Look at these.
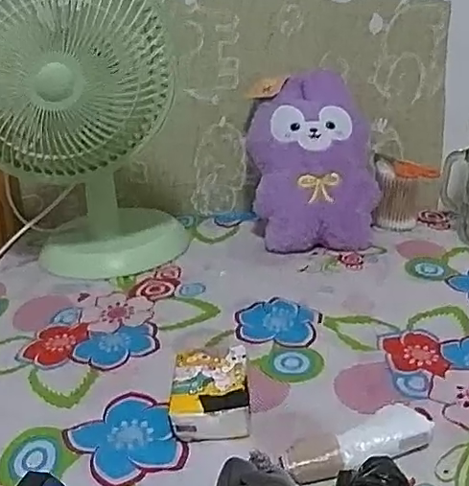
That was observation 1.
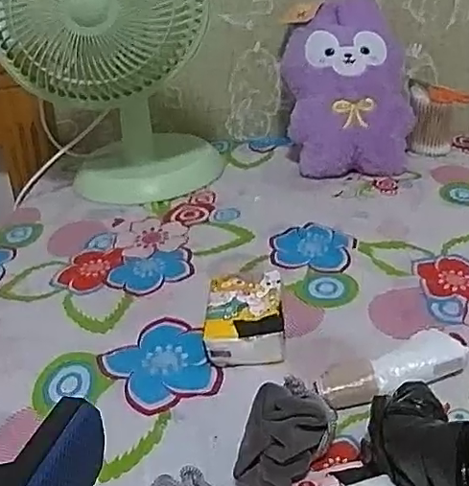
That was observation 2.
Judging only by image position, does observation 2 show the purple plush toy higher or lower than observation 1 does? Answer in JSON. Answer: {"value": "higher"}
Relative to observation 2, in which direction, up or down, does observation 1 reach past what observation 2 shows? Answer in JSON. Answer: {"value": "up"}
